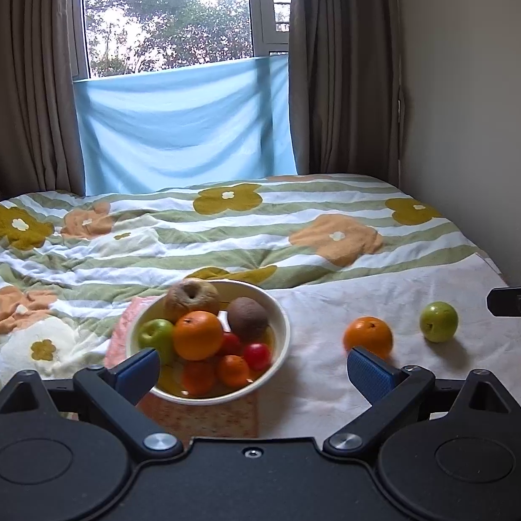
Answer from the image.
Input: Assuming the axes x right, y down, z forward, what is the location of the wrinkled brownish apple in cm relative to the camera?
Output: [-7.5, 1.8, 38.3]
